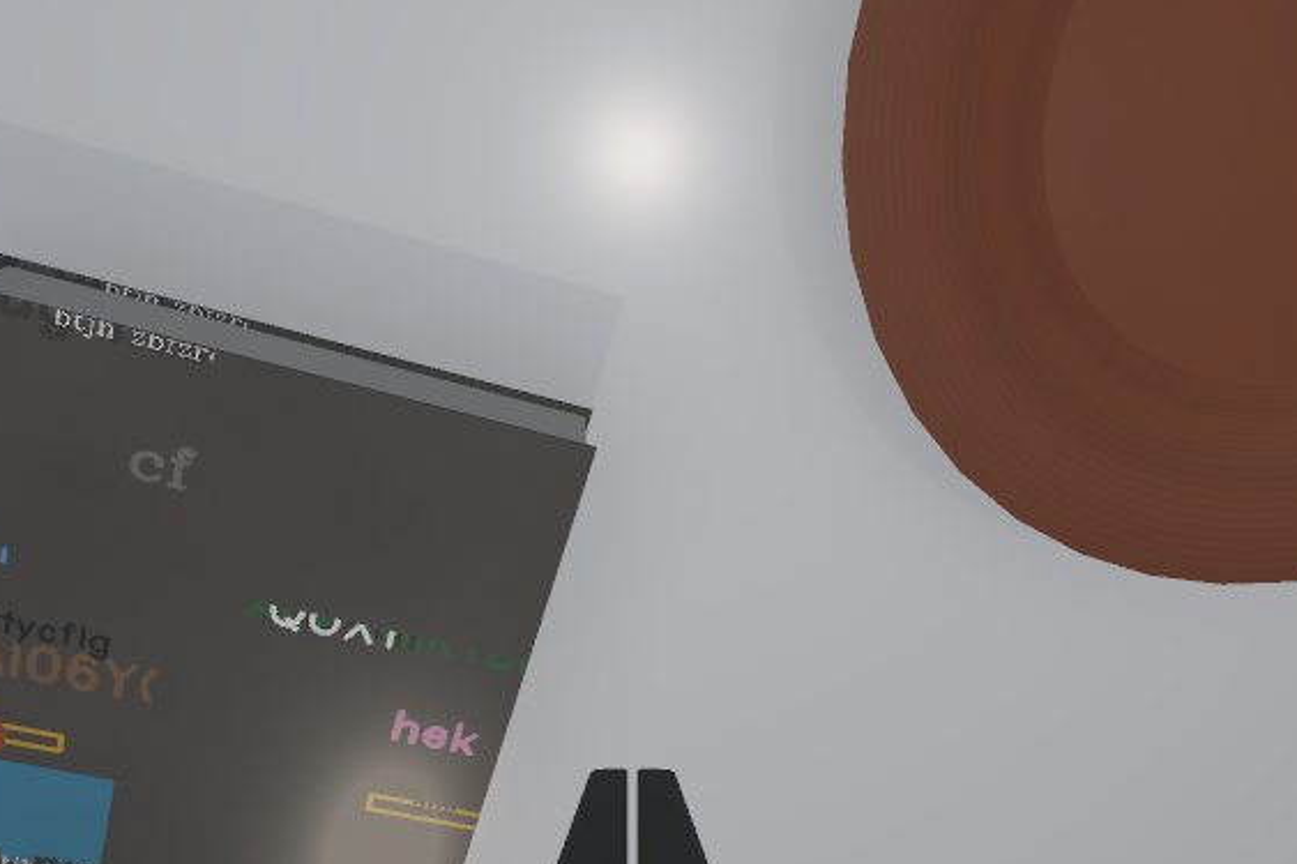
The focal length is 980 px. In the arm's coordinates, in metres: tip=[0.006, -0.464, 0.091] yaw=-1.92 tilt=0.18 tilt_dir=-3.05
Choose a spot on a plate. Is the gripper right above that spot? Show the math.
Plate: at (1127, 192)
Where the gripper would land: (591, 404)
Offset right in the image ≈ 0.125 m
Offset up in the image ≈ 0.050 m
Image right, in the arm's axes = (cos(yaw), sin(yaw)) = (cos(-1.92), sin(-1.92)) = (-0.342, -0.940)
Image up, in the arm's axes = (-sin(yaw), cos(yaw)) = (0.940, -0.342)
Move = offset right × image right + offset up × image up = 0.125 × (-0.342, -0.940) + 0.050 × (0.940, -0.342) = (0.004, -0.135) m
Target = tip + move = (0.006, -0.464) + (0.004, -0.135) = (0.010, -0.599) m
Length of the move = √(0.004² + (-0.135)²) = 0.135 m
Lined up (within 0.02 m)? 0.135 ≥ 0.02, so no
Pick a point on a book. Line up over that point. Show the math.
Book: at (206, 625)
Where the gripper would land: (591, 404)
Offset right in the image ≈ -0.090 m
Offset up in the image ≈ -0.042 m
Image right, in the arm's axes = (cos(yaw), sin(yaw)) = (cos(-1.92), sin(-1.92)) = (-0.342, -0.940)
Image up, in the arm's axes = (-sin(yaw), cos(yaw)) = (0.940, -0.342)
Move = offset right × image right + offset up × image up = -0.090 × (-0.342, -0.940) + (-0.042) × (0.940, -0.342) = (-0.009, 0.099) m
Target = tip + move = (0.006, -0.464) + (-0.009, 0.099) = (-0.003, -0.365) m
Length of the move = √((-0.009)² + 0.099²) = 0.099 m
Lined up before moving (within 0.02 m)? 0.099 ≥ 0.02, so no
